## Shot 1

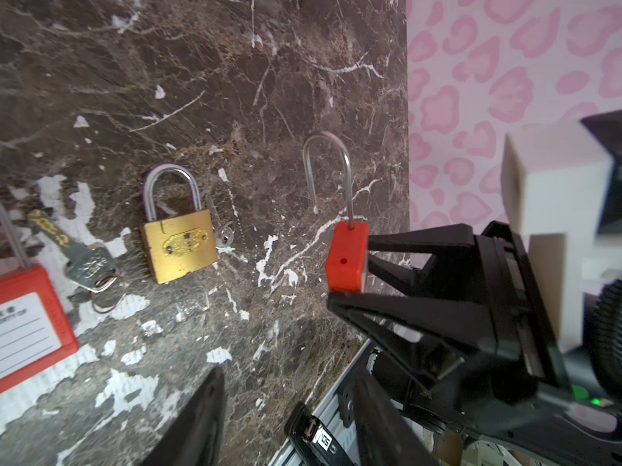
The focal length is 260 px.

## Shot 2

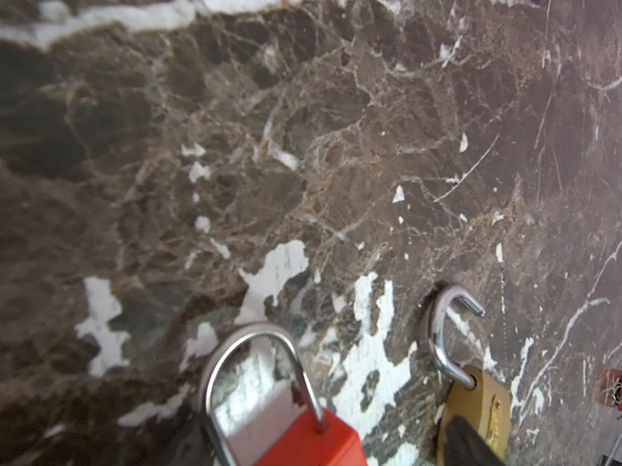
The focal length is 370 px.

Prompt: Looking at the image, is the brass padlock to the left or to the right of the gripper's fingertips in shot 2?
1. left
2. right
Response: 2.

